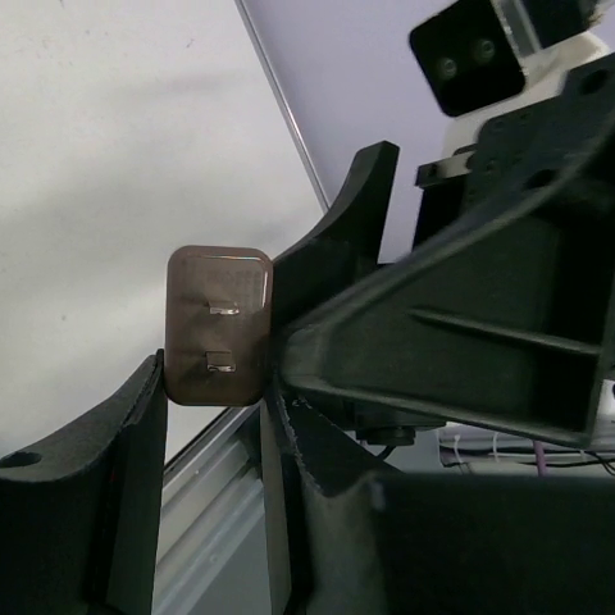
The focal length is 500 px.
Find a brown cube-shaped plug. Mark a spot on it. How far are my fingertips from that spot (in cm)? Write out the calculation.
Where the fingertips would meet: at (220, 370), depth ≈ 14.9 cm
Brown cube-shaped plug: at (218, 304), depth ≈ 12.4 cm
Forward = object depth − fingertip depth = 12.4 − 14.9 = -2.5 cm
Right of the fingertips ≈ 0.1 cm
Down from the fingertips ≈ -1.9 cm
Total distance = √(forward² + right² + down²) = √((-2.5)² + 0.1² + (-1.9)²) = 3.1 cm
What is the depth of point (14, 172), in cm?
35.2
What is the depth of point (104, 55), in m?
0.437
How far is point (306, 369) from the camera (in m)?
0.111
